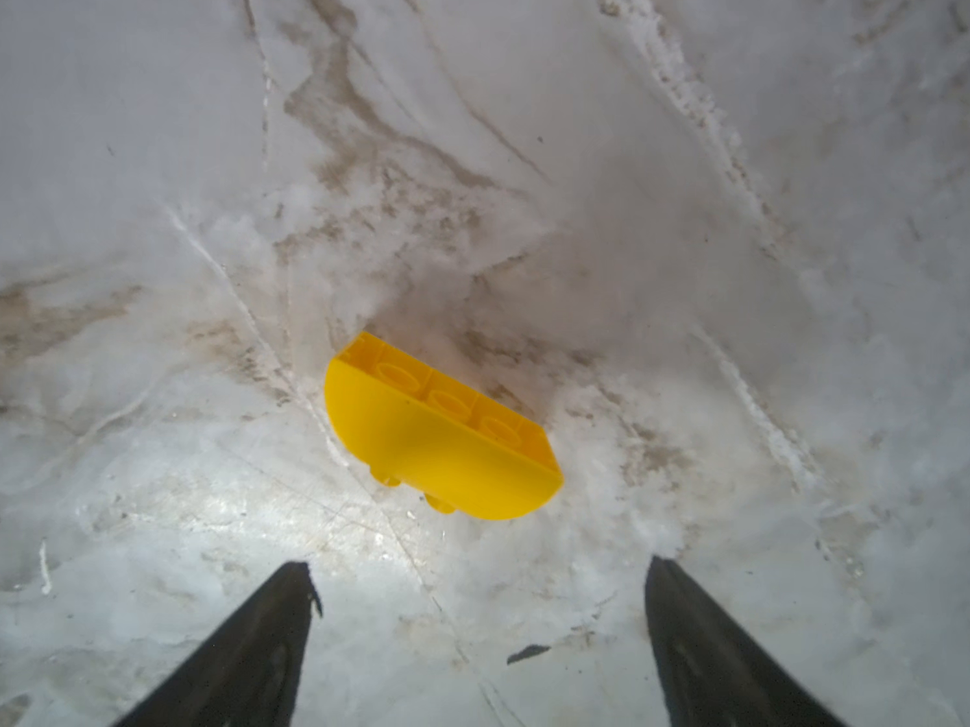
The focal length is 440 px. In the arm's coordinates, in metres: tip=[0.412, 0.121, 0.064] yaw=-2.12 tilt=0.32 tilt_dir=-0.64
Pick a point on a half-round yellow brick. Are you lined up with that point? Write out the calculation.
Half-round yellow brick: pixel (440, 434)
Going straight down, the gripper lands at: (479, 478)
Offset right in the image ≈ -0.010 m
Offset up in the image ≈ 0.026 m
Image right, in the arm's axes = (cos(yaw), sin(yaw)) = (cos(-2.12), sin(-2.12)) = (-0.522, -0.853)
Image up, in the arm's axes = (-sin(yaw), cos(yaw)) = (0.853, -0.522)
Move = offset right × image right + offset up × image up = -0.010 × (-0.522, -0.853) + 0.026 × (0.853, -0.522) = (0.027, -0.005) m
Target = tip + move = (0.412, 0.121) + (0.027, -0.005) = (0.439, 0.116) m
Distance to move = √(0.027² + (-0.005)²) = 0.027 m
Lined up (within 0.02 m)? 0.027 ≥ 0.02, so no
